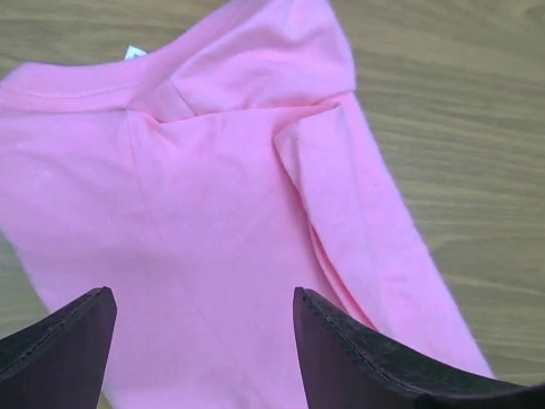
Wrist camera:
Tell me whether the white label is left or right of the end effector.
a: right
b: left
b
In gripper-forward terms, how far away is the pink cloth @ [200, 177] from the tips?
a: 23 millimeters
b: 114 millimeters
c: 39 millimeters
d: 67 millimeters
b
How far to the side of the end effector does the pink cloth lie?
5 millimeters to the left
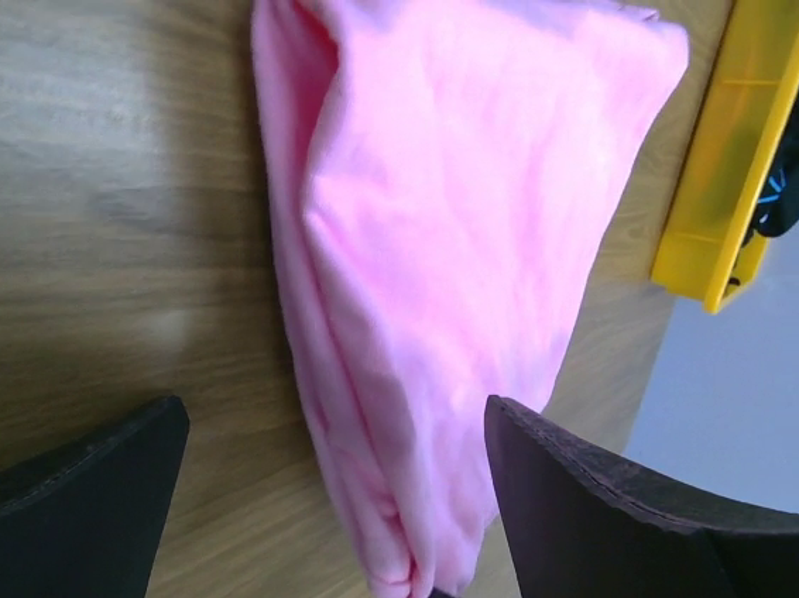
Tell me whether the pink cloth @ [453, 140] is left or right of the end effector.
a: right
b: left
a
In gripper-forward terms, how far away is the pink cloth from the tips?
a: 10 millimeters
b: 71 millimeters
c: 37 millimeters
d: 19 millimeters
b
